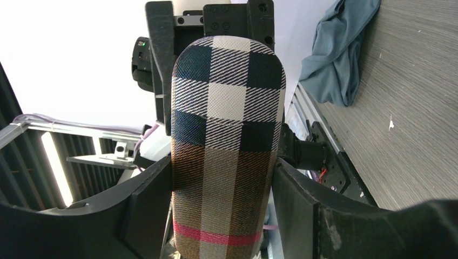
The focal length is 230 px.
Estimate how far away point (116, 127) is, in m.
0.849
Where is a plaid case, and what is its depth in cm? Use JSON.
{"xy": [229, 80], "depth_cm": 11.2}
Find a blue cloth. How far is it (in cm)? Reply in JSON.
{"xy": [329, 74], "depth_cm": 42.4}
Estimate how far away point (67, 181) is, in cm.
338.9
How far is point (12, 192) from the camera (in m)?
2.454
